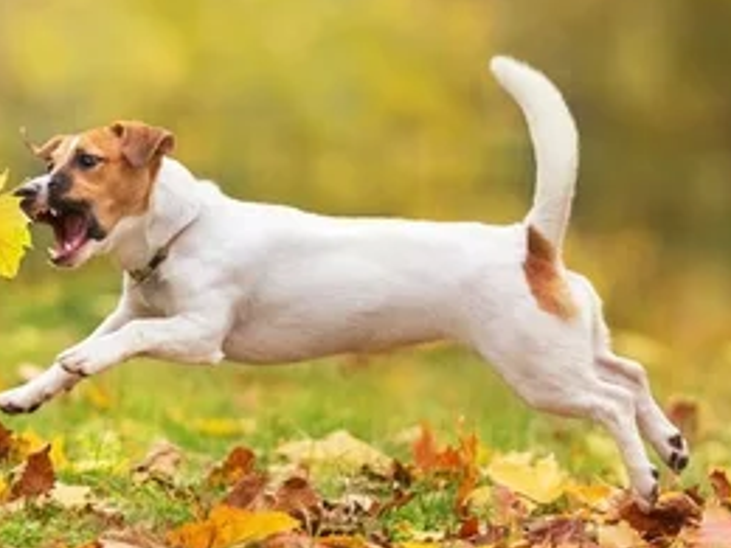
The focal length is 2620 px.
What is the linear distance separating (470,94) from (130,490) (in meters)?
22.7

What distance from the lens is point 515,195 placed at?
30.0 meters

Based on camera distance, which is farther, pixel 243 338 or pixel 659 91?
pixel 659 91

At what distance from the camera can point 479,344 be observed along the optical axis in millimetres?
6634

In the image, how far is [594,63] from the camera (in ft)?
93.5

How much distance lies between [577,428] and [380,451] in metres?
1.35

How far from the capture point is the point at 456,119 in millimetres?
27442

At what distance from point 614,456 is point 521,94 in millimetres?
1374

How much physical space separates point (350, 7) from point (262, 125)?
1.58m

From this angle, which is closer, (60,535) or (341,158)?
(60,535)

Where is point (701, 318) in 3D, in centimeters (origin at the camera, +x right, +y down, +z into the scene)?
(192, 26, 1516)

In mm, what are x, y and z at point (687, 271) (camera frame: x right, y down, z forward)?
(2322, -19, 19140)

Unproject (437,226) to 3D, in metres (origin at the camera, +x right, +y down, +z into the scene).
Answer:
(0.18, -0.12, 6.69)

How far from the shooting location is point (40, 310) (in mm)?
11069

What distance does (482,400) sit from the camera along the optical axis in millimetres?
9205

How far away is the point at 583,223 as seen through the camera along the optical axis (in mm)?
27445

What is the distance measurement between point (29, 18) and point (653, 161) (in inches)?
296

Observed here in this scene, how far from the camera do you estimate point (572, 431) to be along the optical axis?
8.31m

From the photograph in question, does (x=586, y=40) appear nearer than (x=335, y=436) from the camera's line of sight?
No

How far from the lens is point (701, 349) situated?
1313cm

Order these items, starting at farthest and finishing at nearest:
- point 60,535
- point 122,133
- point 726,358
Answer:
point 726,358
point 122,133
point 60,535

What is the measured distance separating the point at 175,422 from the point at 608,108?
21.1m

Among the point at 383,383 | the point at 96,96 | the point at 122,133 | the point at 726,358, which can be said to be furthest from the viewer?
the point at 96,96
